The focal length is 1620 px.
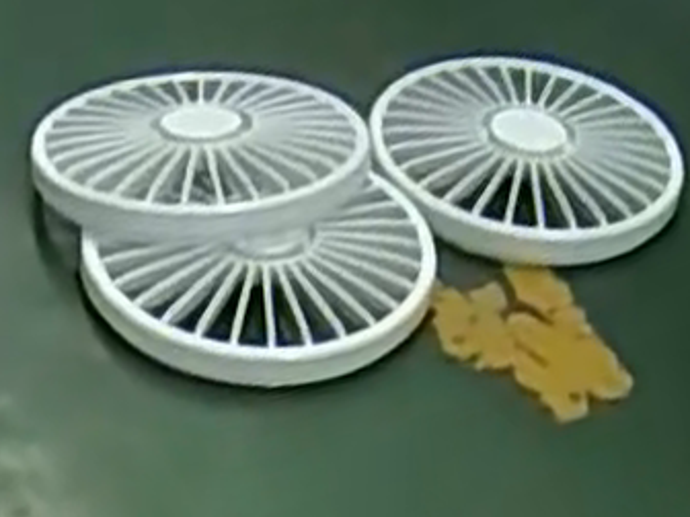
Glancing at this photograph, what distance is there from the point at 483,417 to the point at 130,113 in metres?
0.13

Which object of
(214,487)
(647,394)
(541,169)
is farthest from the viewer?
(541,169)

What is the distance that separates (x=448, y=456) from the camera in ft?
1.23

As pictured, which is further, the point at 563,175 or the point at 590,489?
the point at 563,175

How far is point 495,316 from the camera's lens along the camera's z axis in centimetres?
41.7

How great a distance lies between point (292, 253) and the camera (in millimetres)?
405

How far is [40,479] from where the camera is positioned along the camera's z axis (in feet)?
1.17

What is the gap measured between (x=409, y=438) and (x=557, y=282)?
72mm

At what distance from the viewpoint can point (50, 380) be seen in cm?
38.3

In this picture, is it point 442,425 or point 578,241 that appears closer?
point 442,425

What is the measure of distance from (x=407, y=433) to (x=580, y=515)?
1.79 inches

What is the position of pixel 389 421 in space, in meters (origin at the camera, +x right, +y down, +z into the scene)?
(0.010, 0.039, 0.385)

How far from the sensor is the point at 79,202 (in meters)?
0.41

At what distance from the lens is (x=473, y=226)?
0.43 meters

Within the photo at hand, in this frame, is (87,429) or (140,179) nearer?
(87,429)

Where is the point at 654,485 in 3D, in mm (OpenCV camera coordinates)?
(71, 52, 372)

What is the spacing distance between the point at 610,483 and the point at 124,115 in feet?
0.54

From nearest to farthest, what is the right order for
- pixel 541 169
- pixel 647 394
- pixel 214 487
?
pixel 214 487 < pixel 647 394 < pixel 541 169

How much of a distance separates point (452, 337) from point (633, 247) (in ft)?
0.22

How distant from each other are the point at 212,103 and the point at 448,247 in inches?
2.98

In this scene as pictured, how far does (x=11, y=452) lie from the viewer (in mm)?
360

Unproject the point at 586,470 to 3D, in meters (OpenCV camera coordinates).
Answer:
(0.056, 0.049, 0.374)

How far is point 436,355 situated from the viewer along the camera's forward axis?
0.40m
